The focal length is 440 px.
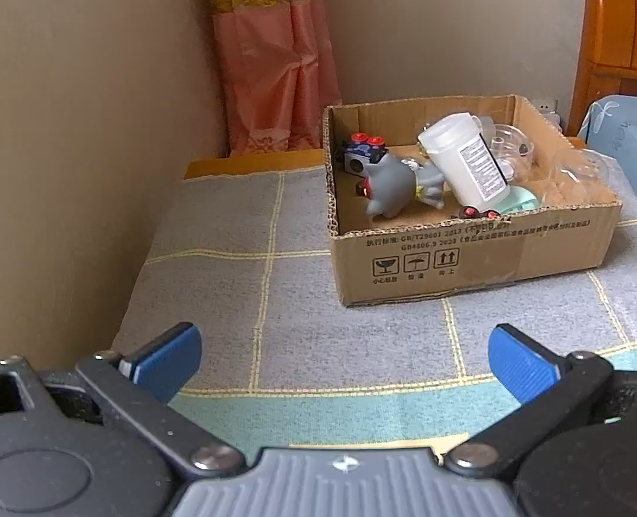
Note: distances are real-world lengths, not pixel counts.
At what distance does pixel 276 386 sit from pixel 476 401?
0.471 feet

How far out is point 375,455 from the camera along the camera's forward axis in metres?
0.063

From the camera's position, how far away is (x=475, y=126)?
0.350 metres

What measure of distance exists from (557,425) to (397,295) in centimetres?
29.2

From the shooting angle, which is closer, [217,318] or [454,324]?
[454,324]

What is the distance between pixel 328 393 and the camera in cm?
30.7

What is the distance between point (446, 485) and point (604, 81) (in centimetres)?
117.5

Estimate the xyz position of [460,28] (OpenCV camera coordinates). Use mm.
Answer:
(369, -599, 1005)

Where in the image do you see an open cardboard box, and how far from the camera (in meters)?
(475, 257), 0.333 meters

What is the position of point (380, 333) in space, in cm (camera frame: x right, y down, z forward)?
(4.7, 5.9, 34.1)

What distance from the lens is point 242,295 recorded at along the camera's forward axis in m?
0.384

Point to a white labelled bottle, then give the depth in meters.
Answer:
(466,168), 0.356 meters

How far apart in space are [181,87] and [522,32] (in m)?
0.899

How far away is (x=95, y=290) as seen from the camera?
436mm

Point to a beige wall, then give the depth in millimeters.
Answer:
(24, 121), 312 millimeters

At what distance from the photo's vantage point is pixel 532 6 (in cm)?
93.4

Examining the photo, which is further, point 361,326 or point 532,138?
point 532,138

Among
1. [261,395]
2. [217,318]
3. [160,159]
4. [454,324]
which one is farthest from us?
[160,159]

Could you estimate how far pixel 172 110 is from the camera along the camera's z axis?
645 millimetres

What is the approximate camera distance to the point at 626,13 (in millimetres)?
756
